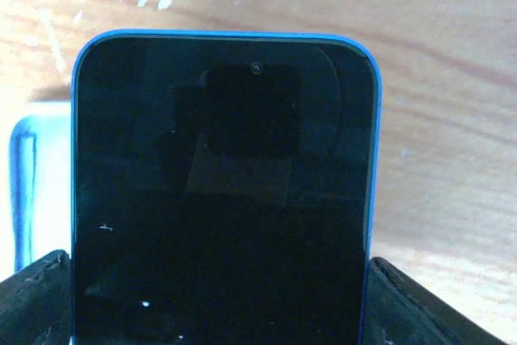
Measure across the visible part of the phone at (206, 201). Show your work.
Actual size ≈ 6.8 cm
Endpoints: (74, 201), (369, 203)
Size in the image = √((369 - 74)² + (203 - 201)²) = 295 px
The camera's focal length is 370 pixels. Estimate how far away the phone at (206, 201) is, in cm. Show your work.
Depth = focal length × actual size / size in the image = 370 × 6.8 / 295 = 8.5 cm
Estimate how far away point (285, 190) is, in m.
0.084
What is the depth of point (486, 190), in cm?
12.4
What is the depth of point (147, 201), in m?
0.086
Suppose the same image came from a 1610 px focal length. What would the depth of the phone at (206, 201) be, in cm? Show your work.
Depth = focal length × actual size / size in the image = 1610 × 6.8 / 295 = 37.1 cm
